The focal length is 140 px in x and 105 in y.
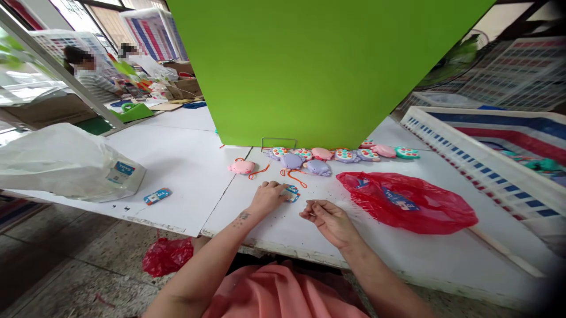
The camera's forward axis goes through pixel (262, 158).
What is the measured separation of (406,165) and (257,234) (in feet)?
2.107

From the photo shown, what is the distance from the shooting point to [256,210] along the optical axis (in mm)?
321

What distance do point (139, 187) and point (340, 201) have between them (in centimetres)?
66.2

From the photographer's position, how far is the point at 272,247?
12.61 inches

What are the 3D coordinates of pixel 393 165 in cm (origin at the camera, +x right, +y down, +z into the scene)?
(50.8, 3.8, 53.6)

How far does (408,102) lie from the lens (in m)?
2.334

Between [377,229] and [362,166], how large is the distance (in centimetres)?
28.7

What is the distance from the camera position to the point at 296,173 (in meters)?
0.503

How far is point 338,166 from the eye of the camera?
532 mm

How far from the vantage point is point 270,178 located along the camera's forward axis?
0.489m

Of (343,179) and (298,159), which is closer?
(343,179)

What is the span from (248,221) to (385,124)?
3.519 ft

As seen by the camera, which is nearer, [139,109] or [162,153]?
[162,153]

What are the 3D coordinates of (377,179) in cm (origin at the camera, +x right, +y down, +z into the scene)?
(34.0, 8.4, 41.0)

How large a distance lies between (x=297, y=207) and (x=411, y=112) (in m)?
0.976

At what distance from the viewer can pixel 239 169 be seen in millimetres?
482

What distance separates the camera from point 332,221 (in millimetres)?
274

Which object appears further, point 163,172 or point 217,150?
point 217,150

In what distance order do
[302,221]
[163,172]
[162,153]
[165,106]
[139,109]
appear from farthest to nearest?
1. [165,106]
2. [139,109]
3. [162,153]
4. [163,172]
5. [302,221]

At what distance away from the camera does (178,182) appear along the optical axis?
486 millimetres

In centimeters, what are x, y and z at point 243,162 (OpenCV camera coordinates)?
(-7.1, 2.2, 51.0)

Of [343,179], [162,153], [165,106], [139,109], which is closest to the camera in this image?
[343,179]

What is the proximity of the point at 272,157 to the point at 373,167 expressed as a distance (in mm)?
384
